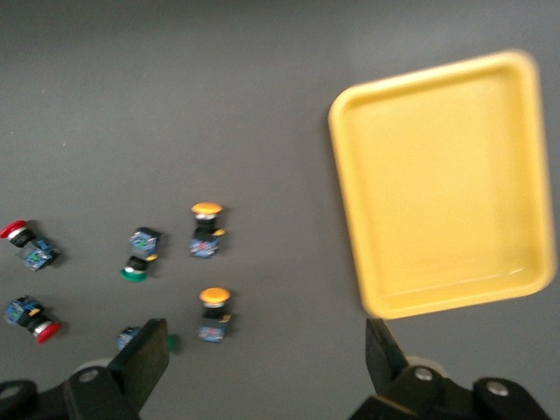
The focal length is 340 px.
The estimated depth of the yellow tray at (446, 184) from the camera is 487 millimeters.
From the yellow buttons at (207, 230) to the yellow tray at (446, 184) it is 353 millimeters.
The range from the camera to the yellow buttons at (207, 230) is 496 millimeters.
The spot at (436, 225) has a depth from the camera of 498 millimeters.
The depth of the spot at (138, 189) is 519 millimeters.
